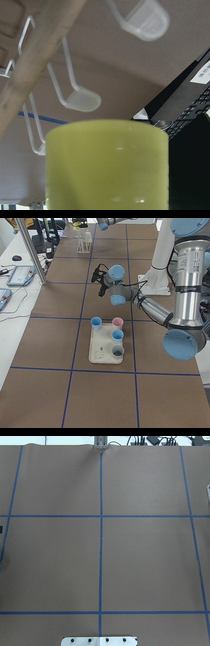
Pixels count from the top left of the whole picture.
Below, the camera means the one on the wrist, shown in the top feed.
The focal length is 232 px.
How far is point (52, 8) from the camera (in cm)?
9.4
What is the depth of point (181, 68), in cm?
39.5
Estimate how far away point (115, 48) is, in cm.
33.2
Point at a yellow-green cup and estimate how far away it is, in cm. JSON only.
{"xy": [107, 181], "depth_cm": 9.8}
